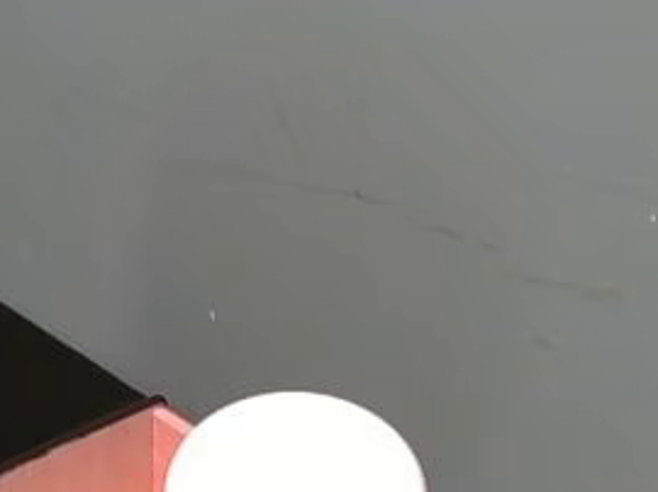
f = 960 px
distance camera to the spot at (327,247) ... 19.2 inches
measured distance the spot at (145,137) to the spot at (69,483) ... 10.7 inches
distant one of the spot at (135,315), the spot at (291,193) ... the spot at (135,315)
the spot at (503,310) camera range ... 16.7 inches
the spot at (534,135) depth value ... 15.5 inches
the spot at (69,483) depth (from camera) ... 13.2 inches
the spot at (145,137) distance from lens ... 22.1 inches
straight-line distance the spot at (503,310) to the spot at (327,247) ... 4.0 inches
